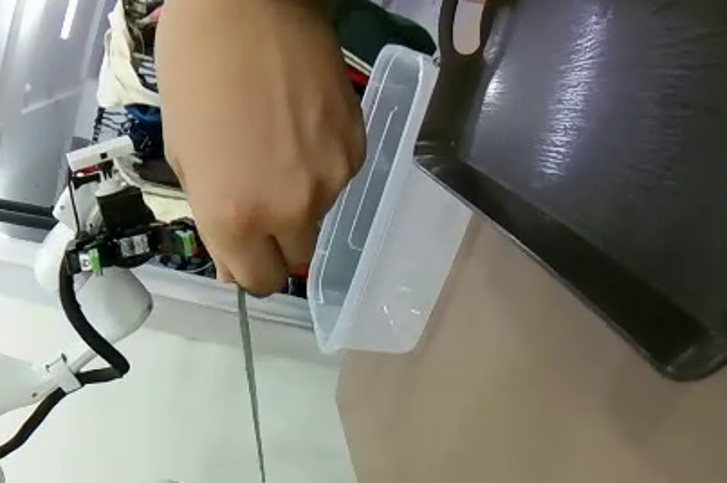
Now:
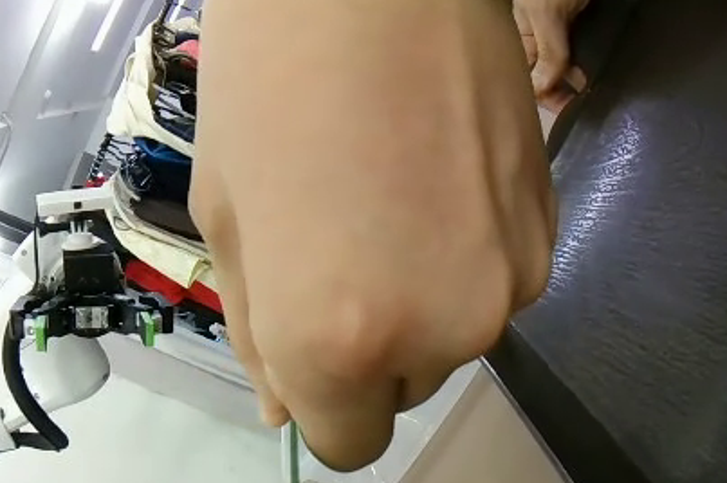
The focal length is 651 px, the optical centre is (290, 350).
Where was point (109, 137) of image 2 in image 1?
[101, 111]
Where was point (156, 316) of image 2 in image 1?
[189, 232]
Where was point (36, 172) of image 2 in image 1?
[32, 163]
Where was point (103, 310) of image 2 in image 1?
[143, 237]
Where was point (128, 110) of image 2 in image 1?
[116, 82]
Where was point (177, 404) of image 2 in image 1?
[213, 346]
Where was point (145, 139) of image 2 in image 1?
[136, 106]
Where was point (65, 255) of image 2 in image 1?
[99, 200]
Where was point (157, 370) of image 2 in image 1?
[189, 319]
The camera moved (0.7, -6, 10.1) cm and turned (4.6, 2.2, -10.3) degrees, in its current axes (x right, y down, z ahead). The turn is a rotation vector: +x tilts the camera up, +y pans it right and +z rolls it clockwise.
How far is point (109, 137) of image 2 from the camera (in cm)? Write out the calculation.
Same point in image 1: (101, 111)
Lens distortion: too large to triangulate
Depth by eye ~ 179.0 cm
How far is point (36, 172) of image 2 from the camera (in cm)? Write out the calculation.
Same point in image 1: (32, 163)
Lens distortion: too large to triangulate
Depth by eye ~ 486.4 cm
